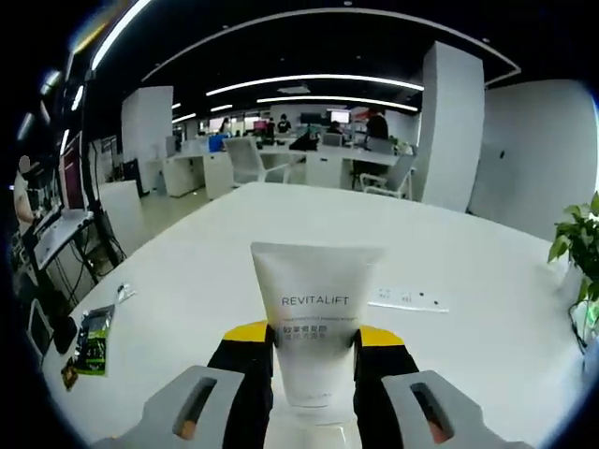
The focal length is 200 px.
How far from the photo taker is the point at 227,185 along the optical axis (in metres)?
2.37

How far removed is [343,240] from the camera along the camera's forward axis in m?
0.47

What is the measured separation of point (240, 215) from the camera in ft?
1.90

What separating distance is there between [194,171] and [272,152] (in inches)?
68.21

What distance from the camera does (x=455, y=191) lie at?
2061 mm

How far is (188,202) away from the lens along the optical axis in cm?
255.5

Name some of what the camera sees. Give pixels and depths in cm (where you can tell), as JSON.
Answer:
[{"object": "white table", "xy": [468, 346]}, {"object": "white Revitalift tube", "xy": [314, 327], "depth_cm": 9.0}]

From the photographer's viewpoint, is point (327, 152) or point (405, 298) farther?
point (327, 152)

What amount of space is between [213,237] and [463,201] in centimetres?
284.6

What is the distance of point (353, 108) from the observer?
4289 mm

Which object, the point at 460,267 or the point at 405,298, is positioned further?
the point at 460,267

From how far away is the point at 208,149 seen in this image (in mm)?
2361

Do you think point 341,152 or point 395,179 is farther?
point 341,152

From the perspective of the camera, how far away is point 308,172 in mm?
2096

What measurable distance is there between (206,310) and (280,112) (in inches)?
227.48

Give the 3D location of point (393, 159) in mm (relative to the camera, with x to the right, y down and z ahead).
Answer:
(1094, -1008, 2363)

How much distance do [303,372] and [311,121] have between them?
210.96 inches

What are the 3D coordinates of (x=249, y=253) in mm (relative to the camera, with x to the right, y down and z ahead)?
(-135, 40, 415)
